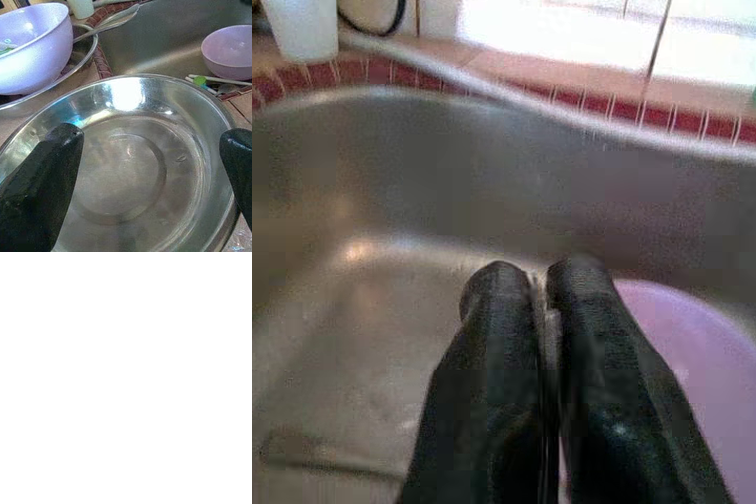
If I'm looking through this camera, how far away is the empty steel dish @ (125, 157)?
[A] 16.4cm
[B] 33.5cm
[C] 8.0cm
A
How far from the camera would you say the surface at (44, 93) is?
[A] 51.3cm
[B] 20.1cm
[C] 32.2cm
B
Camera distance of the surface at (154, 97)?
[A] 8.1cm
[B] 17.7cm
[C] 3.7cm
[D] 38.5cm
B
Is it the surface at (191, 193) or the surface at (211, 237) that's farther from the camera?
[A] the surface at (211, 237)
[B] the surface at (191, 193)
B
